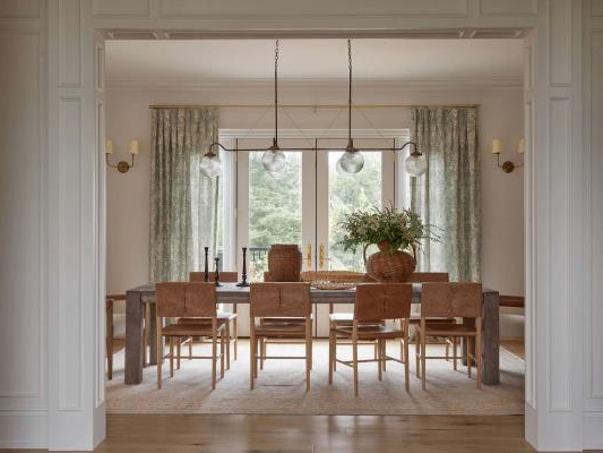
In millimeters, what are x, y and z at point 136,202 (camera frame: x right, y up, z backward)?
(-1930, 284, -7312)

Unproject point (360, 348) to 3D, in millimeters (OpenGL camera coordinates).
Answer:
(652, -1349, -6957)

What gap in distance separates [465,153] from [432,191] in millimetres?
580

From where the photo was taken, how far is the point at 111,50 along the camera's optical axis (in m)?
6.10

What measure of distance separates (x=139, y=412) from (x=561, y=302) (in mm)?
2867

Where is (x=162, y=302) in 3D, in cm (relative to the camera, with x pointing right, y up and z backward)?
(-107, -59, -482)

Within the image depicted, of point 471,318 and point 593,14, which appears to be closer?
point 593,14

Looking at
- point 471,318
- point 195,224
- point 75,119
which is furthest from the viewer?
point 195,224

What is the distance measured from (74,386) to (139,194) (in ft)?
13.1

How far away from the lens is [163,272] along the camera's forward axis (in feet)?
23.6

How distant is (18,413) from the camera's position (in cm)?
360

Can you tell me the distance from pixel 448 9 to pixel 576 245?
1542mm

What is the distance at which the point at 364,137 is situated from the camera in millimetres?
7392

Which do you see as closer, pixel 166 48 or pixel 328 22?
pixel 328 22

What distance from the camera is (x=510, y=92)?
23.8 ft

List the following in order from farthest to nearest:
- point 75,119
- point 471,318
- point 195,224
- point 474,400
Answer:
point 195,224 → point 471,318 → point 474,400 → point 75,119

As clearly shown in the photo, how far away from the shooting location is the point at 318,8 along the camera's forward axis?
11.9ft

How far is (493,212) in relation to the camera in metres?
7.30

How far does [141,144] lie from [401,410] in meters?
4.48

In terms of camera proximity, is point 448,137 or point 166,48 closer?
point 166,48

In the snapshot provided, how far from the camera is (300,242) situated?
7.48 metres

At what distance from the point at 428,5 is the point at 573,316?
1972 mm

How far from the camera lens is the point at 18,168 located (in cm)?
362
